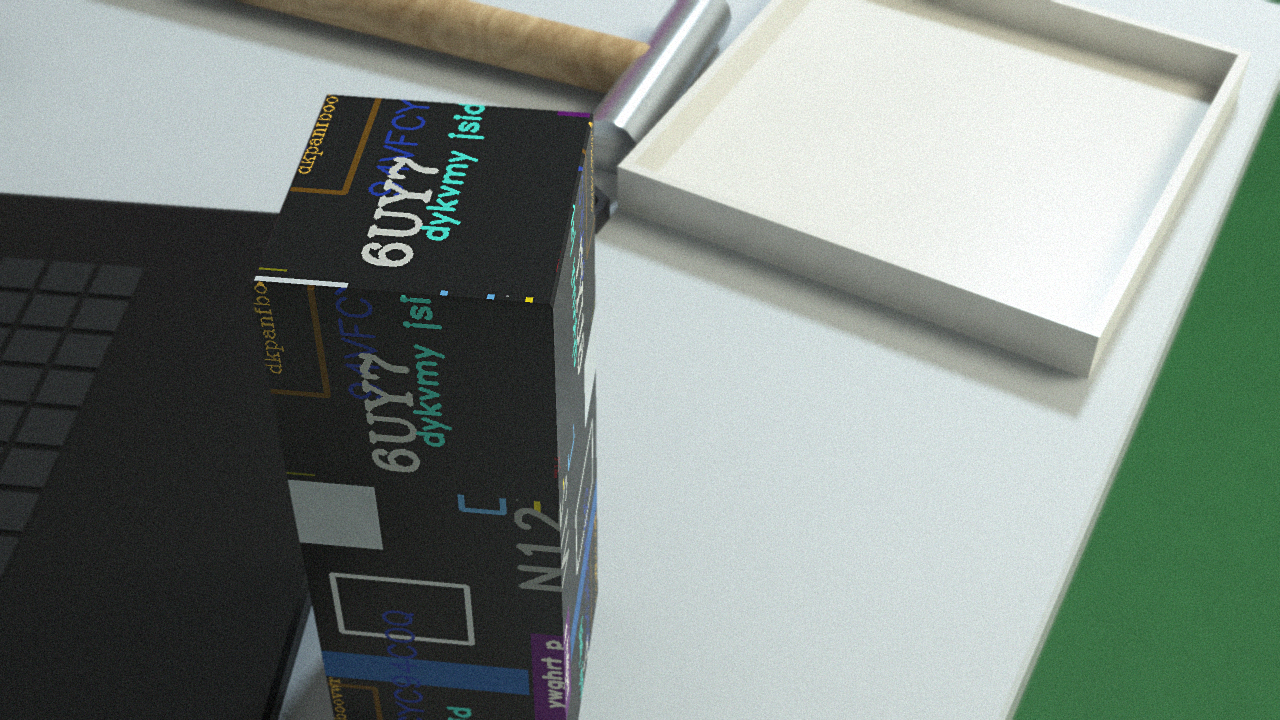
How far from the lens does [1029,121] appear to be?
742 mm

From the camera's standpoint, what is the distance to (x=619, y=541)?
0.576 metres

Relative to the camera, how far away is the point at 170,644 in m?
0.529

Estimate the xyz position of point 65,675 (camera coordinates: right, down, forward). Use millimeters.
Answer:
(-173, 95, 520)

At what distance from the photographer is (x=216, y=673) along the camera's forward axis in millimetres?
521

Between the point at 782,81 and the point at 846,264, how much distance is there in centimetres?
13.5

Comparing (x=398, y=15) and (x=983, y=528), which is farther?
(x=398, y=15)

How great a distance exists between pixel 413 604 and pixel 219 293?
0.757ft

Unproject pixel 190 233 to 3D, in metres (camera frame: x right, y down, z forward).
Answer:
(-0.174, -0.049, 0.668)

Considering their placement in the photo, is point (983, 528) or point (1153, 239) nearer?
point (983, 528)

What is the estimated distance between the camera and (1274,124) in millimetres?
2197

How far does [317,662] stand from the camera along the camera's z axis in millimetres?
539

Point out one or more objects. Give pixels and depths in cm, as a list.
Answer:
- box (440, 403): 40.0 cm

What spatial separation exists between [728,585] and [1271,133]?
1.828 metres

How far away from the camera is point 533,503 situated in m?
0.421

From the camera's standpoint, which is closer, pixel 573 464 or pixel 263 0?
pixel 573 464

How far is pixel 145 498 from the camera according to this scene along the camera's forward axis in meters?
0.571

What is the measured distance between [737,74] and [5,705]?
1.330ft
